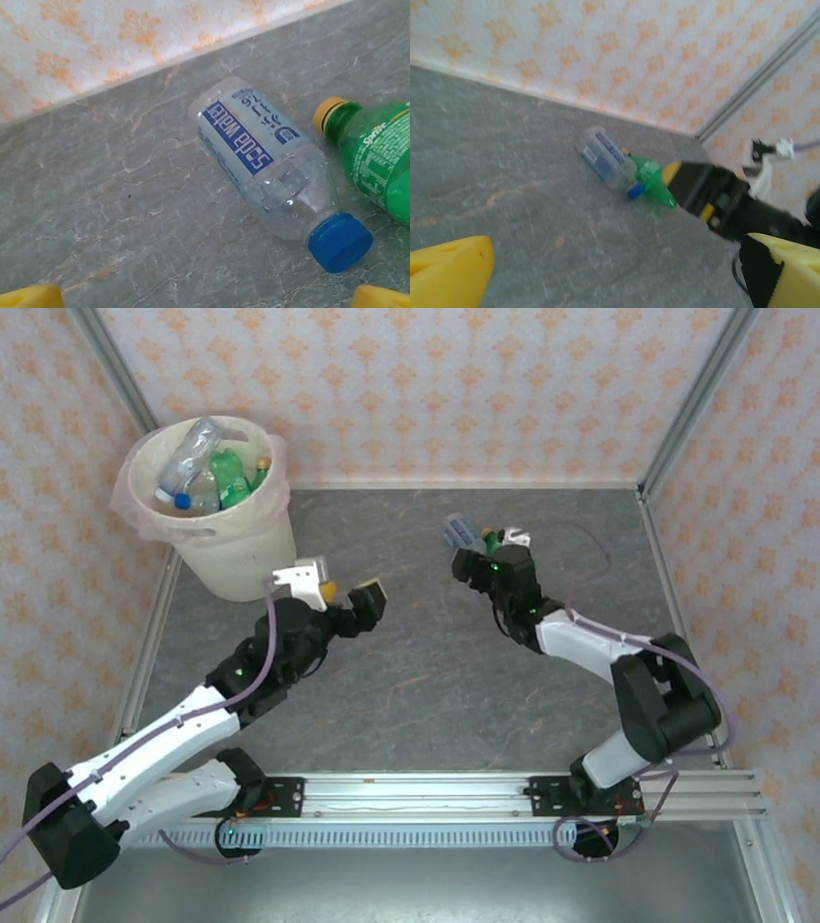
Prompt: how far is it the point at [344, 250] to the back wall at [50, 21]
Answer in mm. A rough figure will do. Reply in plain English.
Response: In the real scene, the point at [344, 250] and the back wall at [50, 21] are separated by 426 mm, point to point.

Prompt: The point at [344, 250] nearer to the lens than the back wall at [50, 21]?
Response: Yes.

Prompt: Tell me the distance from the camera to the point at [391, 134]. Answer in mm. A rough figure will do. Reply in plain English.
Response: The z-distance from the camera to the point at [391, 134] is 188 mm.

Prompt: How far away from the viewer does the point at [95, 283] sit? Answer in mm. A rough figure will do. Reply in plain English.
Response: From where the picture was taken, the point at [95, 283] is about 290 mm away.

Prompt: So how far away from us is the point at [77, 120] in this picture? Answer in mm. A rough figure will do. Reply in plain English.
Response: The depth of the point at [77, 120] is 452 mm.

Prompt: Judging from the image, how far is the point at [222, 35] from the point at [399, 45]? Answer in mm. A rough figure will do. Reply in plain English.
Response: The Euclidean distance from the point at [222, 35] to the point at [399, 45] measures 208 mm.

